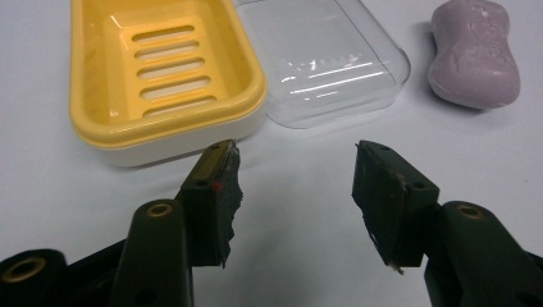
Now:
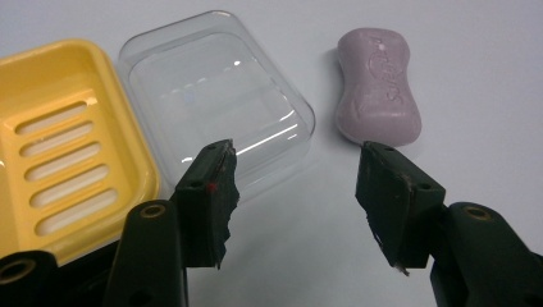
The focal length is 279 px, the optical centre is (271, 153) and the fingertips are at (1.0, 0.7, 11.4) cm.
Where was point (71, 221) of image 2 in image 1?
[173, 111]
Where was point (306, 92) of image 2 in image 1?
[401, 43]
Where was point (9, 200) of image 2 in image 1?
[124, 89]
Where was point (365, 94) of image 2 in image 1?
[467, 49]
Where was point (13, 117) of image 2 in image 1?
[132, 27]
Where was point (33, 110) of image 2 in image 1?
[149, 25]
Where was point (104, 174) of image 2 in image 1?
[205, 84]
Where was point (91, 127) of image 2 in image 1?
[197, 46]
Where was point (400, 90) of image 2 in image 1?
[502, 50]
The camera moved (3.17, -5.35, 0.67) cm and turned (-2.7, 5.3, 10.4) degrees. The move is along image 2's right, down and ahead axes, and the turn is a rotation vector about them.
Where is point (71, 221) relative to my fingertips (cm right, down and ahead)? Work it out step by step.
Match in image 1: (173, 111)
Lens distortion: small
Without the rotation = (173, 111) rotated by (2.7, -5.3, -10.4) degrees = (135, 117)
Shift in y = 117 − 221 = -104 px
Pixels from centre = 117 − 153 = -36 px
Depth = (focal length × move down − pixels from centre × move ahead) / shift = (279 × (-5.35) − (-36) × 0.67) / (-104) = (-1492.65 − (-24.12)) / (-104) = -1468.53 / (-104) = 14.1 cm
Right of the camera ≈ -10.3 cm
Down from the camera ≈ 3.5 cm
Offset = (right, down, depth) − fingertips = (-10.3, 3.5, 14.1) − (1.0, 0.7, 11.4) = (-11.3, 2.8, 2.7) cm
Between the fingers? no
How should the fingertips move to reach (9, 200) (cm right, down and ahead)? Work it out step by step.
Match in image 1: (124, 89)
Lens distortion: small
Without the rotation = (124, 89) rotated by (2.7, -5.3, -10.4) degrees = (76, 103)
Shift in y = 103 − 200 = -97 px
Pixels from centre = 103 − 153 = -50 px
Depth = (focal length × move down − pixels from centre × move ahead) / shift = (279 × (-5.35) − (-50) × 0.67) / (-97) = (-1492.65 − (-33.5)) / (-97) = -1459.15 / (-97) = 15.0 cm
Right of the camera = (x − centre x) × depth / focal length = (9 − 271) × 15.0 / 279 = -14.1 cm
Down from the camera = (y − centre y) × depth / focal length = (200 − 153) × 15.0 / 279 = 2.5 cm
Offset = (right, down, depth) − fingertips = (-14.1, 2.5, 15.0) − (1.0, 0.7, 11.4) = (-15.1, 1.8, 3.6) cm
Between the fingers? no
